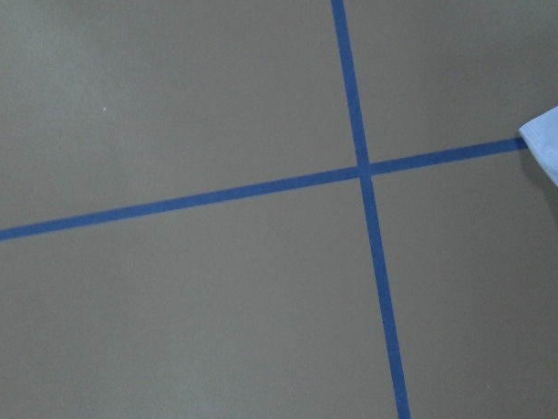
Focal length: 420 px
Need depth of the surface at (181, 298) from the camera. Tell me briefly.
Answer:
Estimated at 373 millimeters.
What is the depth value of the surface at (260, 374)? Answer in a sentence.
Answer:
It's roughly 363 millimeters from the lens.
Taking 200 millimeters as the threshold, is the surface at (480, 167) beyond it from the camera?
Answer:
yep
